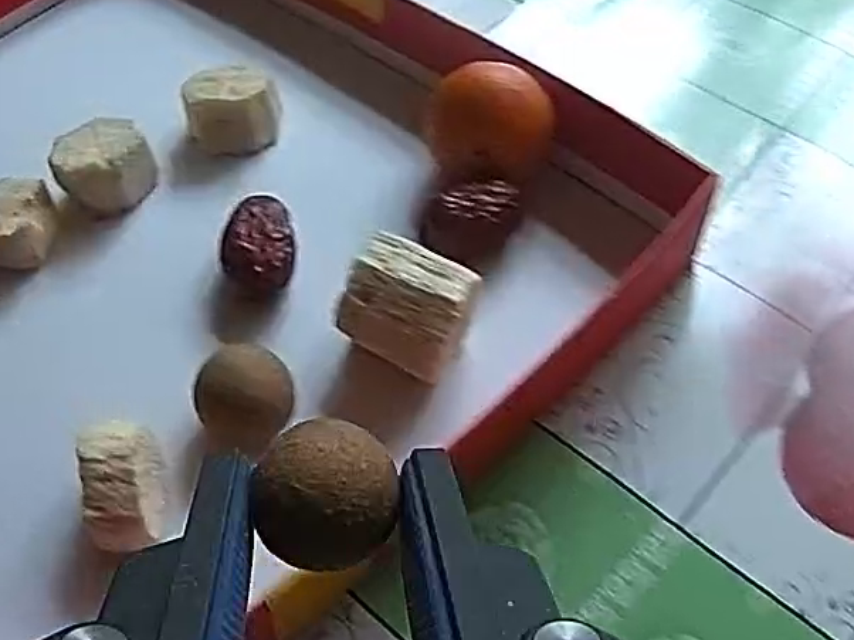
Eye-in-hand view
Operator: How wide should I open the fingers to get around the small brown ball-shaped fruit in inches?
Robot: 0.8
